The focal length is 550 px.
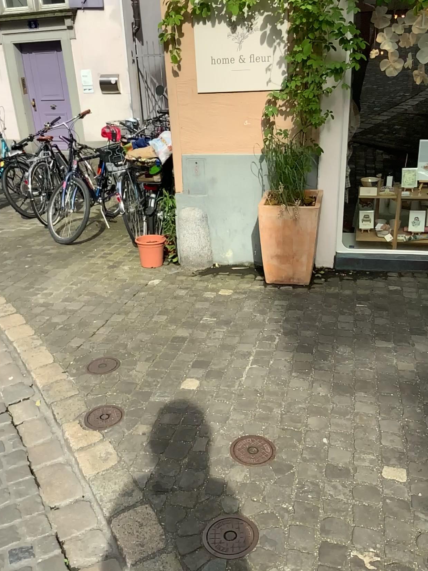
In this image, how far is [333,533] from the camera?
185 cm

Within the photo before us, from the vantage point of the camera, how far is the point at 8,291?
4.17 metres

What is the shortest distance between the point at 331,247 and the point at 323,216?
0.28m

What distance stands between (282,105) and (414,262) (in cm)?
157

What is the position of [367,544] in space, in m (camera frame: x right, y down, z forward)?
(0.50, 0.84, 1.82)

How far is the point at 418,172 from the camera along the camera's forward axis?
14.0 ft

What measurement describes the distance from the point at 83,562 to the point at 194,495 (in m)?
0.44

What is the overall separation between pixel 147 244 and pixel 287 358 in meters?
1.95

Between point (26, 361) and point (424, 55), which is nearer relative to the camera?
point (26, 361)

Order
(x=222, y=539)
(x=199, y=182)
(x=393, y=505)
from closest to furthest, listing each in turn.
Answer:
1. (x=222, y=539)
2. (x=393, y=505)
3. (x=199, y=182)

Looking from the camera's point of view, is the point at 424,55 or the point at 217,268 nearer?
the point at 424,55

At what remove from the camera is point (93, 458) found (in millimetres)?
2268

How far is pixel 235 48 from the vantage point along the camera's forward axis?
12.4ft

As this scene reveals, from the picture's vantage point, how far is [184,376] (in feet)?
9.38

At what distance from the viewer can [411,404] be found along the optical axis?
8.42 ft

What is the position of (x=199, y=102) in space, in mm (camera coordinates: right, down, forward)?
(-107, -1354, 4024)

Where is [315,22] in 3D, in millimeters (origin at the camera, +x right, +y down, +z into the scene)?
(650, -1681, 3474)

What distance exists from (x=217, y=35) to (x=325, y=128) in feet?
3.27

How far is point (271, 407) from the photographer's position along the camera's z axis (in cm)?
256

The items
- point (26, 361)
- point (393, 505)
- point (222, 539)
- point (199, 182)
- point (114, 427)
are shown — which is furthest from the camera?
point (199, 182)

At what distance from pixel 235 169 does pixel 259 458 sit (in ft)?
8.28

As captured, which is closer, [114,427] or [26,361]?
[114,427]

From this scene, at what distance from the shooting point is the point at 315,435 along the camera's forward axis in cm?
235
